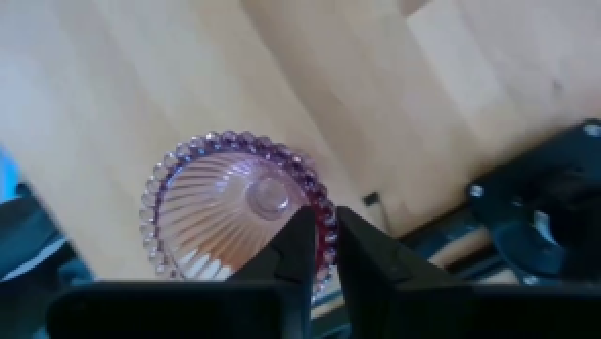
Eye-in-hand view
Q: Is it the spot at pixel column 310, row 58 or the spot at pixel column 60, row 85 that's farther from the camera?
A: The spot at pixel column 310, row 58
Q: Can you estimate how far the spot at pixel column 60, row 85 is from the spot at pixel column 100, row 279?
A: 0.138m
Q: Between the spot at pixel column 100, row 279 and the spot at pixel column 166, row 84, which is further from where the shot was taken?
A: The spot at pixel column 100, row 279
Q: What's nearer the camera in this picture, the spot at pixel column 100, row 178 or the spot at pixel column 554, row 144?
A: The spot at pixel column 100, row 178
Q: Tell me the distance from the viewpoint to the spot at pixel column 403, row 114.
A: 0.309m
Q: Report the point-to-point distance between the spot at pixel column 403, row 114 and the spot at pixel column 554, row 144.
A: 0.133m
